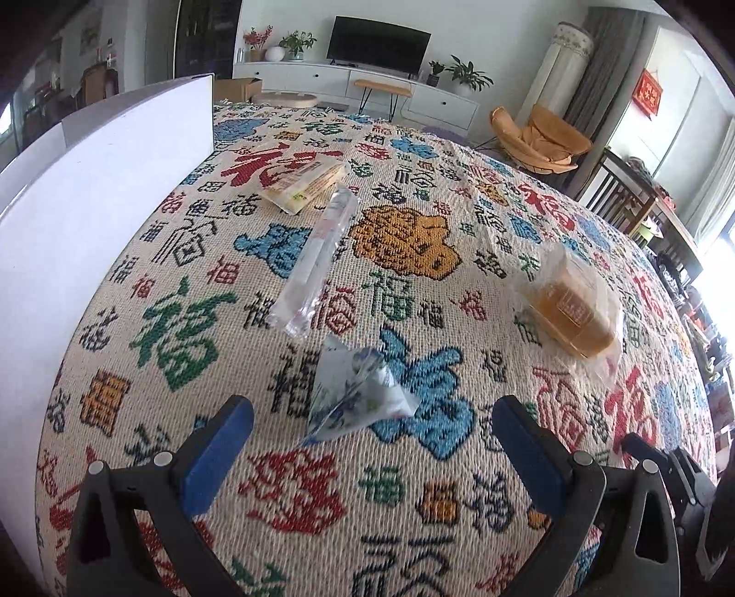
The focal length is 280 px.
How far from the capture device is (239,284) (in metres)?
0.161

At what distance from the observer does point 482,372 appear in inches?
6.45

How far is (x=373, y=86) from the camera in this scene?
1766mm

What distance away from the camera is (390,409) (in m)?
0.114

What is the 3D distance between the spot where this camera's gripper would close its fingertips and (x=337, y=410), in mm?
26

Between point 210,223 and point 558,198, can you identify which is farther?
point 558,198

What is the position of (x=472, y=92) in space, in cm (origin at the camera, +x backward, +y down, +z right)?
(-184.1, -202.3, 91.0)

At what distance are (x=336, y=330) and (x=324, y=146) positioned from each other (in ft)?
0.841

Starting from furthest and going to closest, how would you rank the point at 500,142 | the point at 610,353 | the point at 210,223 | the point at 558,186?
the point at 558,186 > the point at 500,142 > the point at 610,353 > the point at 210,223

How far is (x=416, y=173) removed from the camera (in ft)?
0.995

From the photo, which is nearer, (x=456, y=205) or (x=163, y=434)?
(x=163, y=434)

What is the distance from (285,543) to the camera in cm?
9.0

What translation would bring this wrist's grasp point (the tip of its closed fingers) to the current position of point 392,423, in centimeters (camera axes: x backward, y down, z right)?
(-0.5, 1.9, 1.1)

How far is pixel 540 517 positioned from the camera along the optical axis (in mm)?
112

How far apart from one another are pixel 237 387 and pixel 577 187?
2651 millimetres

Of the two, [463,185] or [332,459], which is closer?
[332,459]

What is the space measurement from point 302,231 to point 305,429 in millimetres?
141

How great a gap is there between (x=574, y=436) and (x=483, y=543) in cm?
10.3

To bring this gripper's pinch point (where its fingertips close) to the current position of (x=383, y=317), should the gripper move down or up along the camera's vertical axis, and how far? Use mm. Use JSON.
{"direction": "up", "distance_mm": 34}

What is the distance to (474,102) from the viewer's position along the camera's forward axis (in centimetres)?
188.5

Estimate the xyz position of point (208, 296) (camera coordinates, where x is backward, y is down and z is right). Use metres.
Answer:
(-0.151, -0.012, -0.099)

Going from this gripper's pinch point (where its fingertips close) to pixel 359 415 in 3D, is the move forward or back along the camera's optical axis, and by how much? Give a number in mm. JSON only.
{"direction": "back", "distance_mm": 19}

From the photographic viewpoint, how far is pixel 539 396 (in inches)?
6.38

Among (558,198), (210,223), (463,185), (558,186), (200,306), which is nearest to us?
(200,306)

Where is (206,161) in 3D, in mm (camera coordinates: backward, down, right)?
(-239, -171, -182)

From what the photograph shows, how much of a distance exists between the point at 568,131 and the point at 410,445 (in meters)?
2.521

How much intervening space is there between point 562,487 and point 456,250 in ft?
0.665
